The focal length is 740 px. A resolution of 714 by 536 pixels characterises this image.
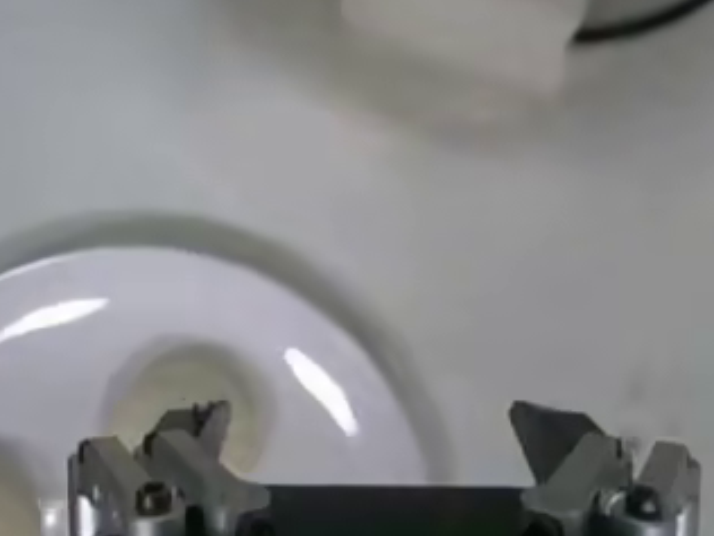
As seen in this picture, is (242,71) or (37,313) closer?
(37,313)

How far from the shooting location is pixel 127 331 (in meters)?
0.389

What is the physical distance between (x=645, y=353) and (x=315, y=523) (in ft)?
1.155

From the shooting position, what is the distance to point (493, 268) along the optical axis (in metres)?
0.444

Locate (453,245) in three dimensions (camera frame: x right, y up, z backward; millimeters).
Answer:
(57, 14, -442)

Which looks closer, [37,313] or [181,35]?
[37,313]

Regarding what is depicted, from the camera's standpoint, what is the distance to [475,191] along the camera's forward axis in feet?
1.474

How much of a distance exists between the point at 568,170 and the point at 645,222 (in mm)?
59

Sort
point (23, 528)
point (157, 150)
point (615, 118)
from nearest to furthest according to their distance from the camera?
point (23, 528)
point (157, 150)
point (615, 118)

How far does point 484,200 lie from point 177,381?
0.208 metres

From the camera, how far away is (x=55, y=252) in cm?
39.9

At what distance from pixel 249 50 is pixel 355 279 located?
15.0 cm

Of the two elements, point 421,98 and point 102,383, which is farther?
point 421,98

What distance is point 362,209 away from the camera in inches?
17.12

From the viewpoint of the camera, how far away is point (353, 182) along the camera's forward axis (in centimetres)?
43.6

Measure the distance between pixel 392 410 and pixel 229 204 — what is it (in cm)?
14.6

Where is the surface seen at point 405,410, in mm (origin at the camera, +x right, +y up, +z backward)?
(27, -80, -423)

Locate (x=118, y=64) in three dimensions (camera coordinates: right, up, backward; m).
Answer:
(-0.139, 0.118, -0.421)

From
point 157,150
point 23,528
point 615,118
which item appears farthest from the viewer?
point 615,118

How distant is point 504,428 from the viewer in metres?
0.432

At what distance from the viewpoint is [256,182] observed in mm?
426

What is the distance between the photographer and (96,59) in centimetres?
41.9
